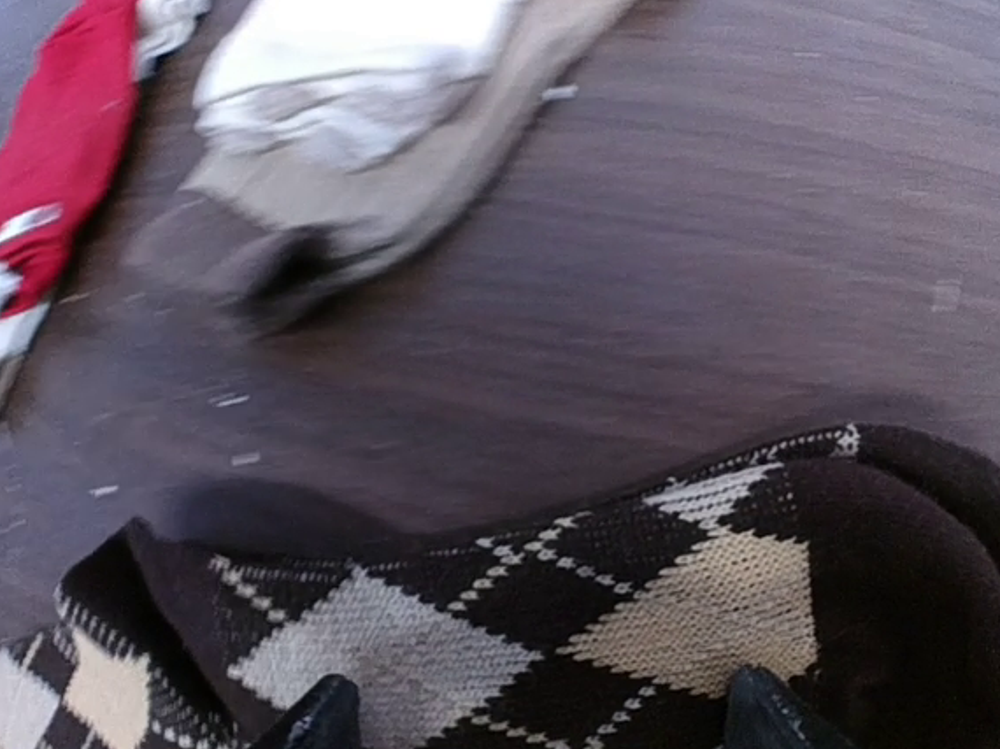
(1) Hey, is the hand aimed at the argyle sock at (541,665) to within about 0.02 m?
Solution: yes
